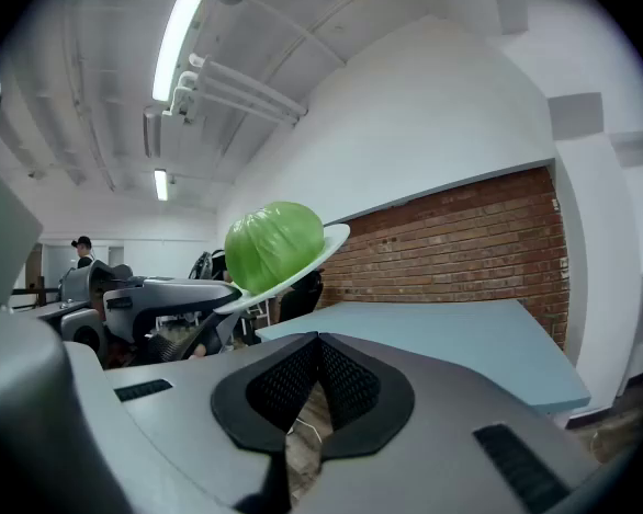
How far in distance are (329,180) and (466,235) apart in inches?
41.24

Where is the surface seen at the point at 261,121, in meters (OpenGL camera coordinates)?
(-0.810, 1.844, -1.775)

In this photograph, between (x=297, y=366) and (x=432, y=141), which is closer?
(x=297, y=366)

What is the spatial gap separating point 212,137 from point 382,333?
309.8cm

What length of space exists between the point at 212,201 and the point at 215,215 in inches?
18.97

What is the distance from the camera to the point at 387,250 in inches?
43.43

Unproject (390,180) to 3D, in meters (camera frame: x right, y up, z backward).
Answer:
(0.430, 0.477, -0.934)

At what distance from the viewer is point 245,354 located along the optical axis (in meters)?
0.07

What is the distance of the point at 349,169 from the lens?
44.86 inches

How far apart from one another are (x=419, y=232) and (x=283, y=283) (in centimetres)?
107.2

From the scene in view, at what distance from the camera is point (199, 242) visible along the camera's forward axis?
12.585 ft

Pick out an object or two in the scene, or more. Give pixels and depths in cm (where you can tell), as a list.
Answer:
- tilted plate (327,244)
- table (438,330): 54.9 cm
- cabbage (274,242): 10.7 cm

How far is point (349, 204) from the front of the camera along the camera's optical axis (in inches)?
45.60

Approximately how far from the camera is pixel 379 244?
45.24 inches

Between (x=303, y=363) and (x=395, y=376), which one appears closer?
(x=395, y=376)

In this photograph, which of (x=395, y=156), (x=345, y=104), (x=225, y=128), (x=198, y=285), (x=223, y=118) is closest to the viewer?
(x=198, y=285)

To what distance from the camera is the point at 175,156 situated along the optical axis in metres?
1.92

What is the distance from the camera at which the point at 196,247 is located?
3.81 m
